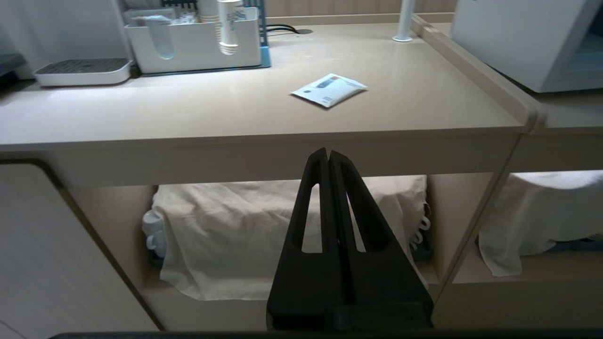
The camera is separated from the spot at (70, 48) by 28.0 in.
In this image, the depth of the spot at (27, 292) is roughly 30.2 in.
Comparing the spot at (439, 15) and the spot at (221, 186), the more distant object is the spot at (439, 15).
